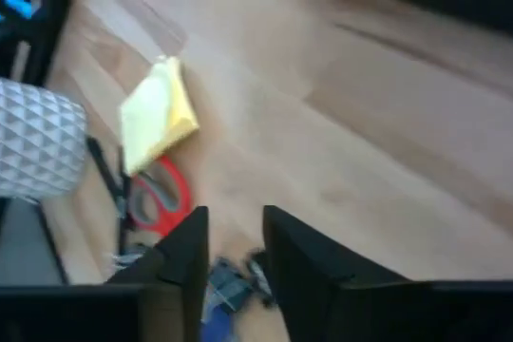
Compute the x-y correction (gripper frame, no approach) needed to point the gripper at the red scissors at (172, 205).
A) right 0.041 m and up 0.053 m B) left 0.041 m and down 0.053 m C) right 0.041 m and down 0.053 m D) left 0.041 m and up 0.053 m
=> B
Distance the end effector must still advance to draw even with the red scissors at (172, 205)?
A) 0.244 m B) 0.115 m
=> B
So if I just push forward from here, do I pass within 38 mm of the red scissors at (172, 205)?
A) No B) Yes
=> A
